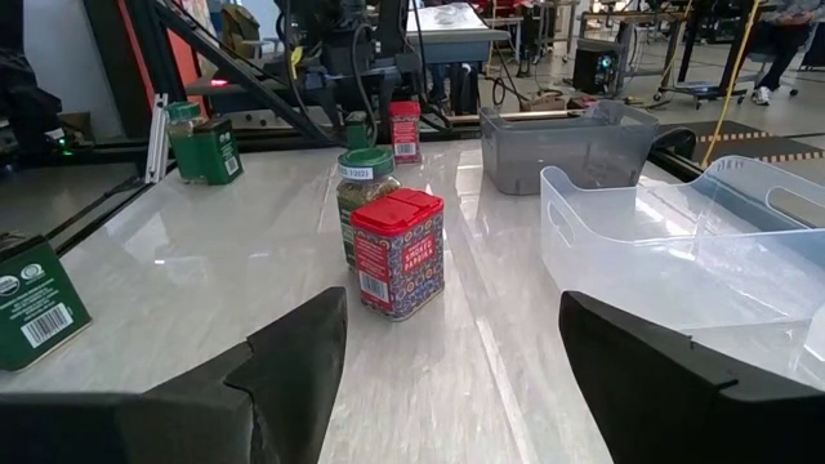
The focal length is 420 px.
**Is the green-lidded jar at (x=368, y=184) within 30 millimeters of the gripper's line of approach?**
No

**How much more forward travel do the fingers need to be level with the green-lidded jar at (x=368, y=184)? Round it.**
Roughly 0.22 meters

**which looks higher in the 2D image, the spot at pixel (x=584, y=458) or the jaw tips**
The jaw tips

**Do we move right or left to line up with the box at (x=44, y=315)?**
Left

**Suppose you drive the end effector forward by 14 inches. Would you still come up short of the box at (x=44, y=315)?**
No

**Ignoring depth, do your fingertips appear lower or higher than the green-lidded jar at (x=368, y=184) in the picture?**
Lower

